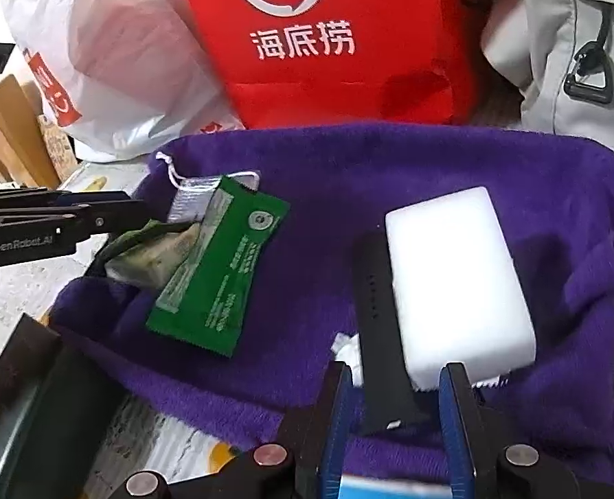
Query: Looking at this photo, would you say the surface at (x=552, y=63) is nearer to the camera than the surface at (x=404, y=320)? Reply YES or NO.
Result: NO
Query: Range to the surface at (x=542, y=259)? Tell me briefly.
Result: 20.3 centimetres or so.
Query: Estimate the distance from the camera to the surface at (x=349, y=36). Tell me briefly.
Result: Somewhere near 27.5 centimetres.
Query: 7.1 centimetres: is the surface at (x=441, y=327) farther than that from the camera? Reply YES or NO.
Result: YES
